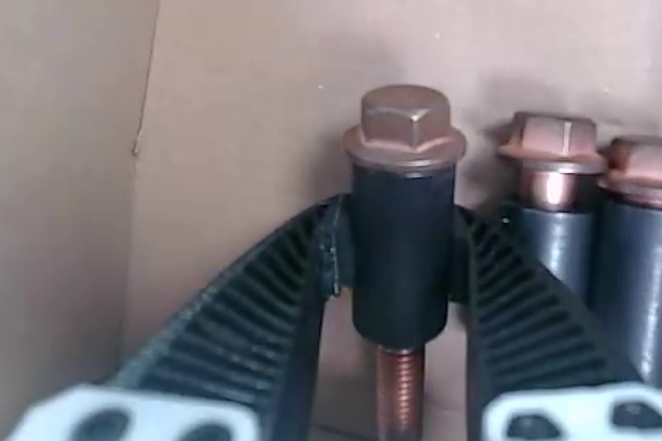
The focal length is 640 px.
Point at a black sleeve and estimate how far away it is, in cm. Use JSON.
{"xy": [400, 278], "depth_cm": 12.1}
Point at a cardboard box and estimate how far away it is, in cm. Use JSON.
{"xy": [71, 73], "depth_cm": 13.1}
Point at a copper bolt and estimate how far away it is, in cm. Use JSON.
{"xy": [403, 125], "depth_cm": 11.3}
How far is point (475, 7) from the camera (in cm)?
13.7
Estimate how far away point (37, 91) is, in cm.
12.3
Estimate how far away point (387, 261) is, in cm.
12.0
